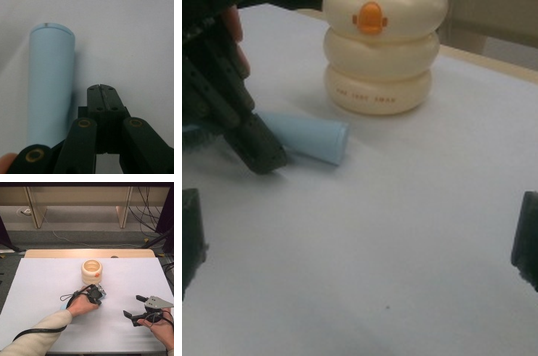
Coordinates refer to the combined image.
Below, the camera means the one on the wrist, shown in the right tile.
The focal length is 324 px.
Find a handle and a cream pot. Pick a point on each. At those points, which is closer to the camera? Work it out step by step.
Handle: at (314, 137), depth ≈ 23.3 cm
Cream pot: at (381, 55), depth ≈ 25.7 cm
Comparison: 23.3 < 25.7
Closer: handle
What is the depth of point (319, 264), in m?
0.178
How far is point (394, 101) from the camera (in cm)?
28.2
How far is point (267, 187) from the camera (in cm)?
22.5
